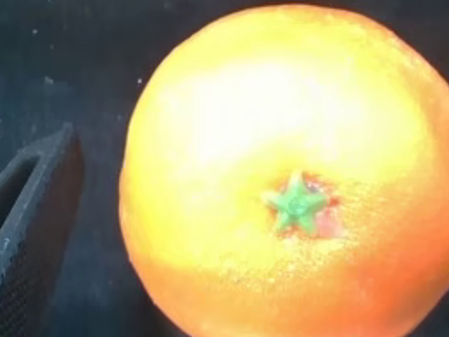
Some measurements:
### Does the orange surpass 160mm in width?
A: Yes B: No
B

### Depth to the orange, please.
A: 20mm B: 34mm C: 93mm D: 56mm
C

